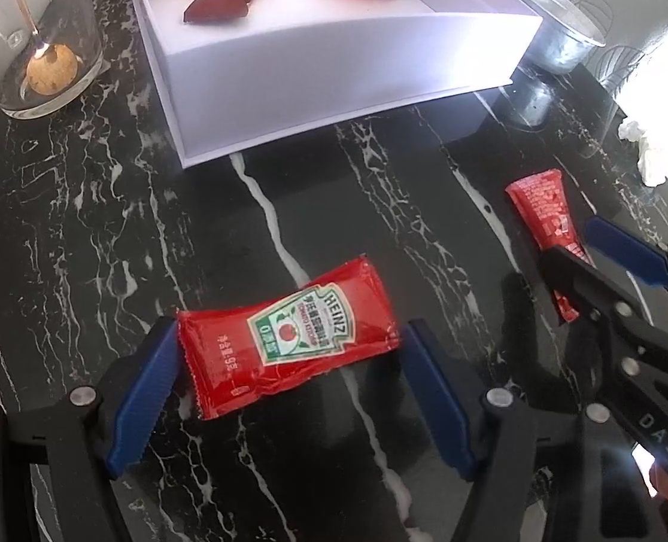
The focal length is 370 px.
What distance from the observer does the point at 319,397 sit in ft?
0.403

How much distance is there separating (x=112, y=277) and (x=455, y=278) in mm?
138

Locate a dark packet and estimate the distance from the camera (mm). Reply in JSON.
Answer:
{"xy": [222, 2], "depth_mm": 173}

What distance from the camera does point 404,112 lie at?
180mm

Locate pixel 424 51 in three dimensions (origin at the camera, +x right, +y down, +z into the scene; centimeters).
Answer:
(4.6, -10.2, 14.8)

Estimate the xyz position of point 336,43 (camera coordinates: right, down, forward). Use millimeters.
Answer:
(3, -87, 122)

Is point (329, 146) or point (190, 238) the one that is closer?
point (190, 238)

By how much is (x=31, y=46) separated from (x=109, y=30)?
9.3 cm

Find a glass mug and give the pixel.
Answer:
[25,11]

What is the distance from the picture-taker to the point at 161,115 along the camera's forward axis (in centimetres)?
15.3

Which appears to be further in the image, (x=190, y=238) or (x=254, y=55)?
(x=190, y=238)

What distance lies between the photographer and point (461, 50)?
16.0 centimetres

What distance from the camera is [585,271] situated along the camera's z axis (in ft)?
0.417

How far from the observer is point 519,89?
0.216 metres

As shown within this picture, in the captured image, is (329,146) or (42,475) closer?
(42,475)

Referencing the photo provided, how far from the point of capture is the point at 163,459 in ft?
0.341

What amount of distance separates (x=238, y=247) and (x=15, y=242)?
0.104 metres

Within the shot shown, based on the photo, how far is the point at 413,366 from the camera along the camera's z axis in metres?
0.109

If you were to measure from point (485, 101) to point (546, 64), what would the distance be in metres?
0.095

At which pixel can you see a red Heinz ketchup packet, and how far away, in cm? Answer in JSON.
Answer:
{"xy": [291, 337], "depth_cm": 11.7}
